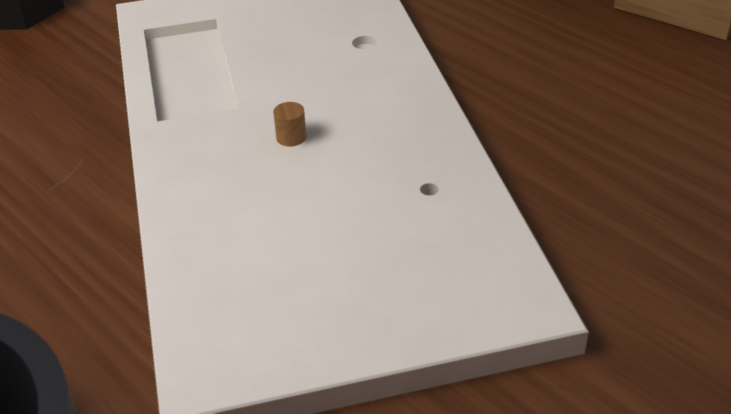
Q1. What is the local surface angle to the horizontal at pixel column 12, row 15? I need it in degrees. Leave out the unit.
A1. 90

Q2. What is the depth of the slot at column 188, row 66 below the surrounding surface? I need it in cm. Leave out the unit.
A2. 0.4

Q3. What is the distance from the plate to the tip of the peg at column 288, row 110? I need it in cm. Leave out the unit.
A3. 0.9

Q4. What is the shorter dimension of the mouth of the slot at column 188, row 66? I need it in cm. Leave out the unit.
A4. 2.5

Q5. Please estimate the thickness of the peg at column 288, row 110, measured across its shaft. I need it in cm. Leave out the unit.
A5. 0.9

